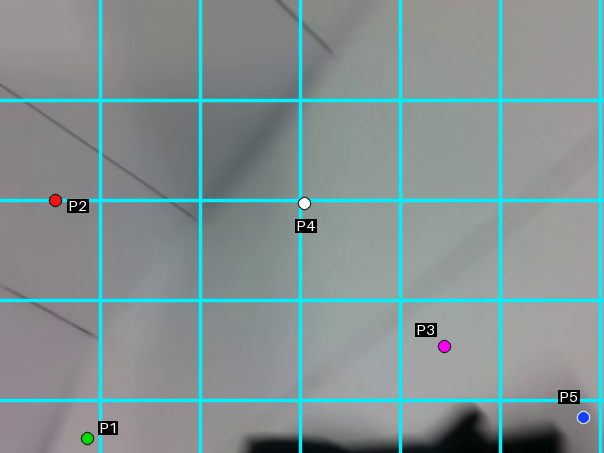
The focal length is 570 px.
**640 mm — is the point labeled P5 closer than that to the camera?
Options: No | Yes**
Yes

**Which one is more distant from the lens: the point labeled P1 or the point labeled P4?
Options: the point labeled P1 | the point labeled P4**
the point labeled P1

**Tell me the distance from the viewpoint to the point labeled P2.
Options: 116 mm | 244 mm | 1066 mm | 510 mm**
1066 mm

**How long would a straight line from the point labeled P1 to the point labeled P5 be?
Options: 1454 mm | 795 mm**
795 mm

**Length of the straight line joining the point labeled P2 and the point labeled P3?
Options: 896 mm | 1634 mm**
896 mm

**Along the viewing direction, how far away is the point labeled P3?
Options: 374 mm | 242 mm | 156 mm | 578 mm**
374 mm

